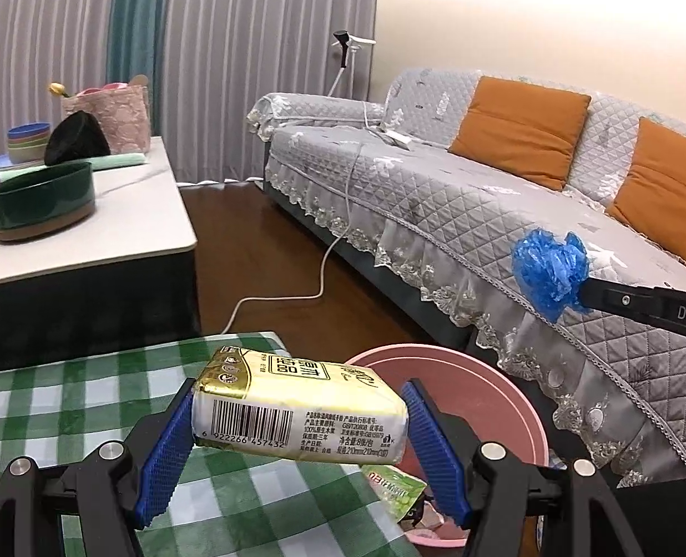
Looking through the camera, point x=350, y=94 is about 2025 millimetres away.
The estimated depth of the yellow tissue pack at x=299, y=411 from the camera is 98 millimetres.
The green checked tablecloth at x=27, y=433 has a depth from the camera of 161 millimetres.
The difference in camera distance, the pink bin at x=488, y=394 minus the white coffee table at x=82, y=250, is 140 millimetres.
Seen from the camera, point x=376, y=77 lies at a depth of 2046 millimetres.
